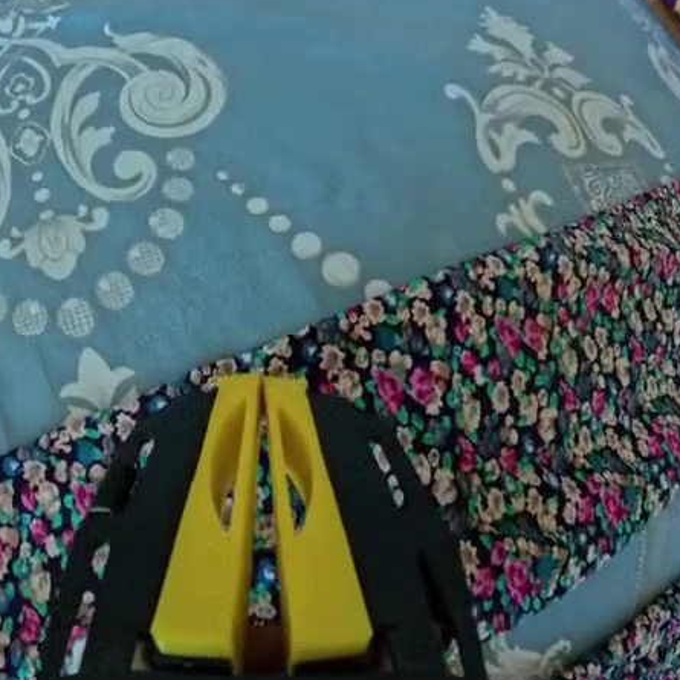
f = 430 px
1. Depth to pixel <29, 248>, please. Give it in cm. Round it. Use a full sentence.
The estimated depth of pixel <29, 248> from the camera is 18 cm.
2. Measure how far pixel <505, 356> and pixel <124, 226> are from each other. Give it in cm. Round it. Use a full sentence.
From pixel <505, 356> to pixel <124, 226> it is 20 cm.
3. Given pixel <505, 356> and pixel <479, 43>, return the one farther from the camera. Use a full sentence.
When pixel <505, 356> and pixel <479, 43> are compared by camera distance, the farther is pixel <479, 43>.
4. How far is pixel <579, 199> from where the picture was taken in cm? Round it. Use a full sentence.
The camera sees pixel <579, 199> at a depth of 27 cm.
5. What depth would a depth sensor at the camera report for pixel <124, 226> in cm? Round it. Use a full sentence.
The distance between the lens and pixel <124, 226> is 19 cm.
